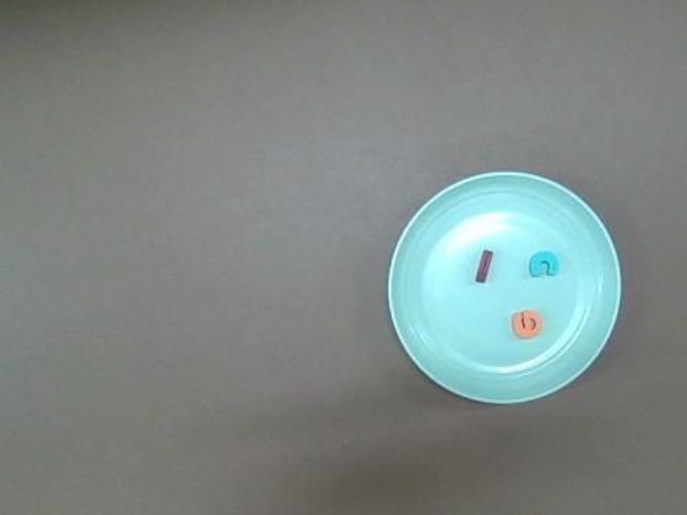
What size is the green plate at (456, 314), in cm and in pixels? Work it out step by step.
Real span: about 19.5 cm
Edges: (423, 369), (586, 206)
Apparent span = sqrt((586 - 423)^2 + (369 - 206)^2) = 231 px
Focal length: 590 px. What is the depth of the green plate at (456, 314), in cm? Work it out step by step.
Depth = focal length * real span / apparent span = 590 * 19.5 / 231 = 49.8 cm
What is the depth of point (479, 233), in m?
0.514
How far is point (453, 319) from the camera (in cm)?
52.0
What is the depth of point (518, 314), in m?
0.518
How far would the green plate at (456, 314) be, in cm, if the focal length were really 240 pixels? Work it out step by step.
Depth = focal length * real span / apparent span = 240 * 19.5 / 231 = 20.3 cm
